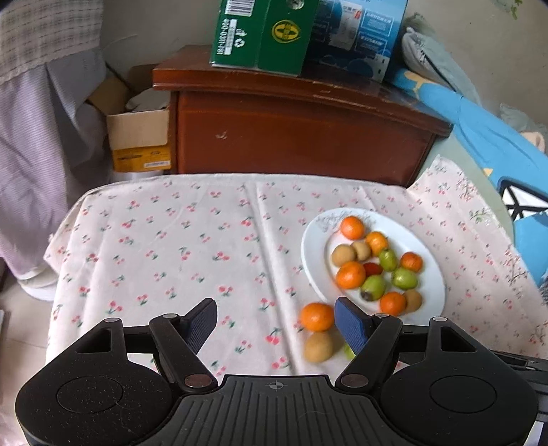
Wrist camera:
Between the point at [438, 107] and the point at [392, 325], the more distant from the lens is the point at [438, 107].
The distance separating the point at [237, 126] and the point at [438, 107] is roughly 393 mm.
The distance between the lens and the point at [431, 194] is 438 mm.
Seen from the camera, the point at [426, 108] lies at a depth of 403 mm.
From the look of it, the point at [311, 188] is 419 mm from the camera.
Looking through the camera, the point at [237, 126] is about 350 mm away.
